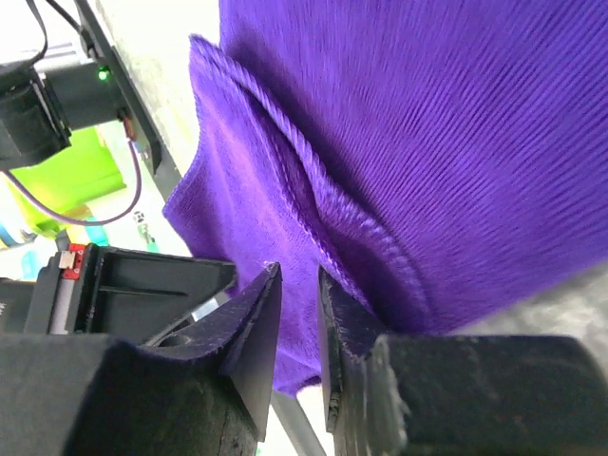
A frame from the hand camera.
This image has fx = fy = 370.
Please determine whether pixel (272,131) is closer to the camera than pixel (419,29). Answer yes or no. no
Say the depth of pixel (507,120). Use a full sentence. The distance between the lens and pixel (507,120) is 7.4 cm.
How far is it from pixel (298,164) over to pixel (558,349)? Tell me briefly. Straight-line distance, pixel (298,164) to pixel (558,349): 11.5 cm.
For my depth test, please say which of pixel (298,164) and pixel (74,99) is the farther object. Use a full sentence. Between pixel (298,164) and pixel (74,99), the one lying at greater depth is pixel (74,99).
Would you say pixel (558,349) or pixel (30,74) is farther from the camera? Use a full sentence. Given pixel (558,349) and pixel (30,74), the farther one from the lens is pixel (30,74).
